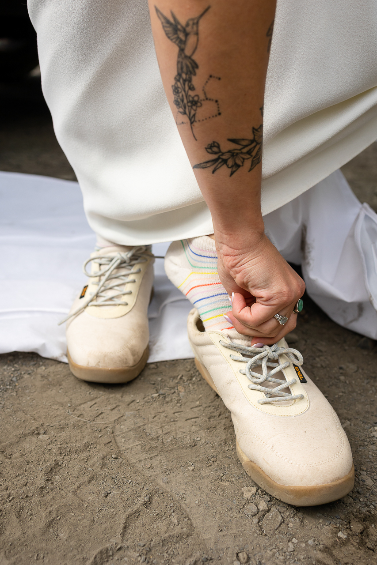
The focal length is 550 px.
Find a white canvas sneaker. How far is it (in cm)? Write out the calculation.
Pixel: (276, 417)
Edges: (194, 308), (337, 498)
Size in pixels = sqrt((337 - 194)**2 + (498 - 308)**2) = 238 px
Actual size ~ 23.3 cm
Distance = focal length * actual size / size in pixels = 550 * 23.3 / 238 = 53.8 cm
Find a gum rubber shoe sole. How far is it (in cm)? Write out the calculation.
Pixel: (287, 490)
Edges: (195, 364), (325, 503)
Size in pixels = sqrt((325 - 195)**2 + (503 - 364)**2) = 190 px
Actual size ~ 17.5 cm
Distance = focal length * actual size / size in pixels = 550 * 17.5 / 190 = 50.7 cm
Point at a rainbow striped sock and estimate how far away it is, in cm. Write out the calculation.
Pixel: (199, 278)
Edges: (181, 240), (221, 329)
Size in pixels = sqrt((221 - 181)**2 + (329 - 240)**2) = 98 px
Actual size ~ 11.2 cm
Distance = focal length * actual size / size in pixels = 550 * 11.2 / 98 = 62.9 cm
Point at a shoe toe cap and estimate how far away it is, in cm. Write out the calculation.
Pixel: (106, 342)
Edges: (66, 340), (147, 344)
Size in pixels = sqrt((147 - 66)**2 + (344 - 340)**2) = 81 px
Actual size ~ 9.6 cm
Distance = focal length * actual size / size in pixels = 550 * 9.6 / 81 = 65.2 cm
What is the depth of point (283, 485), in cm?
51.0
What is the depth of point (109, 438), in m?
0.589
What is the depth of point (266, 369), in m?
0.566
